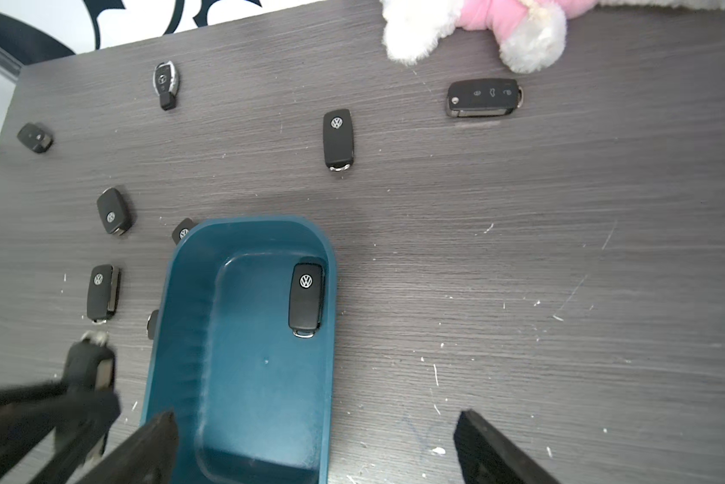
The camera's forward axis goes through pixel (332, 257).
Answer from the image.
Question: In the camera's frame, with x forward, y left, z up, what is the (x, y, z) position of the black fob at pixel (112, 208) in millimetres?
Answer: (396, 291, 65)

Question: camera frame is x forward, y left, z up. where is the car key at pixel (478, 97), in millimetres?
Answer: (292, -156, 152)

